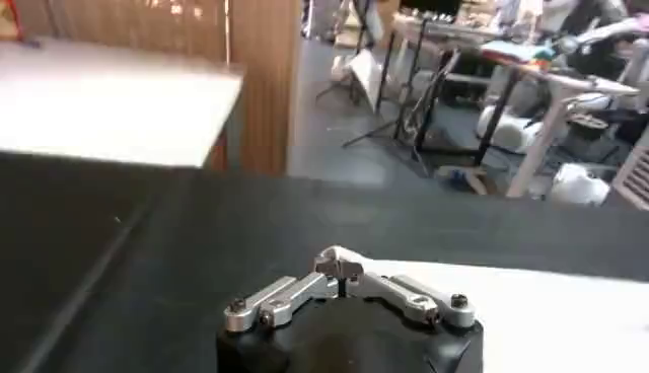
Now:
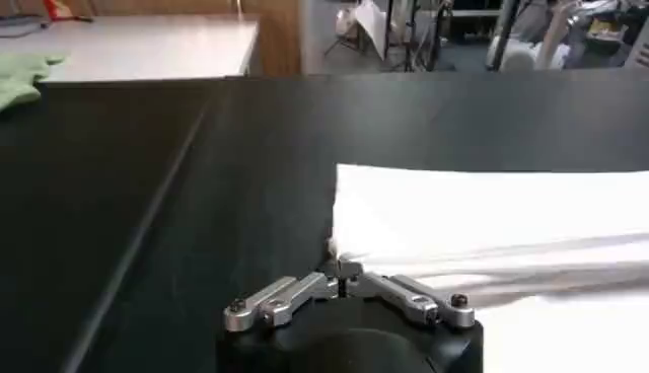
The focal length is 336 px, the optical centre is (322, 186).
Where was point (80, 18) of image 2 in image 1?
[26, 40]
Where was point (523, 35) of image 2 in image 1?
[515, 109]
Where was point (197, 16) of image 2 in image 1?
[176, 58]
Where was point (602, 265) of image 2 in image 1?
out of view
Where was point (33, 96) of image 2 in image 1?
out of view
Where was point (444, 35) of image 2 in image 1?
[438, 96]
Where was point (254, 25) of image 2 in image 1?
[238, 79]
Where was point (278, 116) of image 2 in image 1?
[236, 263]
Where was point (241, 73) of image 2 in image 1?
[205, 156]
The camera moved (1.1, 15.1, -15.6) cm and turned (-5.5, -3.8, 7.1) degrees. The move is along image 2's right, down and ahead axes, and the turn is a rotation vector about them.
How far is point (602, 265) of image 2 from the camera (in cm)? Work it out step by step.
Same point in image 1: out of view, so can't triangulate
Depth by eye ≈ 22.8 cm
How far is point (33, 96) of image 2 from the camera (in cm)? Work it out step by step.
Same point in image 1: out of view, so can't triangulate
Depth by eye ≈ 53.8 cm
